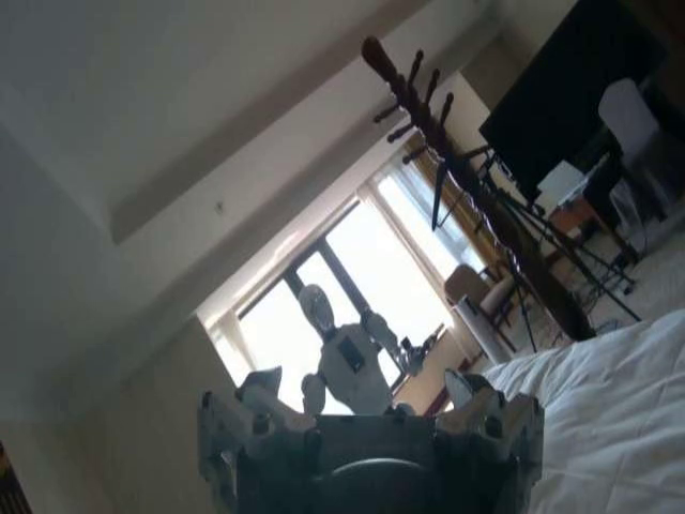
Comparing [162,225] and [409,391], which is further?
[409,391]

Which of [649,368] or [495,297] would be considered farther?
[495,297]

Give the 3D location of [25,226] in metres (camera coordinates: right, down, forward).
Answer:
(-1.676, -0.132, 1.799)

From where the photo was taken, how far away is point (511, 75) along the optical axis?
15.963ft

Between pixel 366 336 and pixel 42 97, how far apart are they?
5.787 ft

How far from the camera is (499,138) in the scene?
4.322m

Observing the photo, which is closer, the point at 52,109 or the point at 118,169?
the point at 52,109

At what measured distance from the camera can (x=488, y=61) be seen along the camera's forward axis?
193.28 inches

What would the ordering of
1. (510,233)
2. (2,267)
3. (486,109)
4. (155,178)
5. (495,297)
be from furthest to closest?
(486,109) → (495,297) → (155,178) → (2,267) → (510,233)

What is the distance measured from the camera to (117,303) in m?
2.748

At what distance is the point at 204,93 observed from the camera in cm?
230.0

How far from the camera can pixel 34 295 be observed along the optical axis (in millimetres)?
2110

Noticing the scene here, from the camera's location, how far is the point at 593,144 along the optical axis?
3494mm

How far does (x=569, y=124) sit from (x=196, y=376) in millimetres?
4489

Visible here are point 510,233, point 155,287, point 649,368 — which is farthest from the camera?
point 155,287

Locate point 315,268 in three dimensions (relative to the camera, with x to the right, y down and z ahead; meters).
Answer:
(-0.456, 0.083, 5.038)

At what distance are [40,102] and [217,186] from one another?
125.2 cm

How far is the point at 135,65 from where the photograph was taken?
1.845 metres

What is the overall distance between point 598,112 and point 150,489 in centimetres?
530.0

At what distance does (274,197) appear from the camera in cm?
360.4

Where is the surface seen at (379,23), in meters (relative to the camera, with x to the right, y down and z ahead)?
(0.306, -1.662, 3.230)

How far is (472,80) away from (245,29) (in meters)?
3.589

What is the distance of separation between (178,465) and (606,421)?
3238mm
